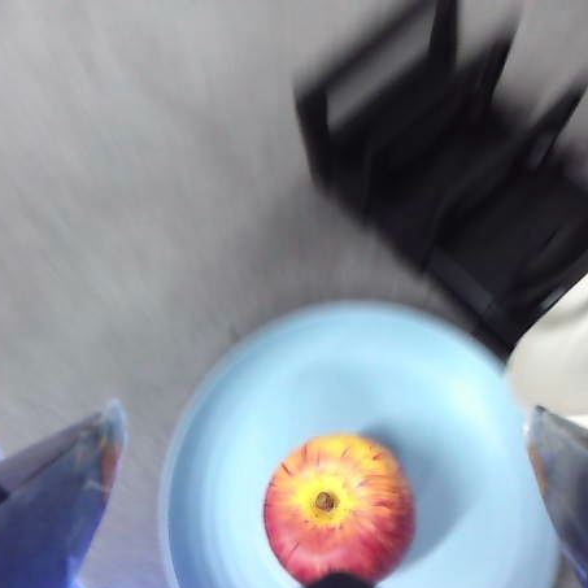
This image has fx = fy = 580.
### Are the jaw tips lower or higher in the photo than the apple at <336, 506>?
higher

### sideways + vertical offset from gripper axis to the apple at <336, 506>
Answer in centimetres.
0.3 centimetres to the right, 9.5 centimetres down

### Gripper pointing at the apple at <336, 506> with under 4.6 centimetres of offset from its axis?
nope

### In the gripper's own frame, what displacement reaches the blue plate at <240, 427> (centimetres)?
4.9 centimetres to the left, 10.6 centimetres down, 16.4 centimetres forward

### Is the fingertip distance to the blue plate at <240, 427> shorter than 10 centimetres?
nope

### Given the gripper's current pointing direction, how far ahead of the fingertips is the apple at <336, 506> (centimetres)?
8.6 centimetres

